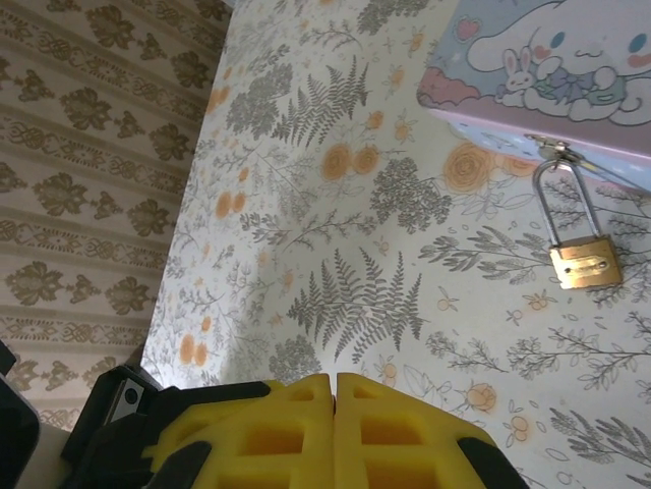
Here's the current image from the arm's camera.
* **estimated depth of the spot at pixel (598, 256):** 20.8 centimetres
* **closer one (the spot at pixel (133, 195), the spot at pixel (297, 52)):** the spot at pixel (297, 52)
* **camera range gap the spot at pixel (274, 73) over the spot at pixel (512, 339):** 28.8 centimetres
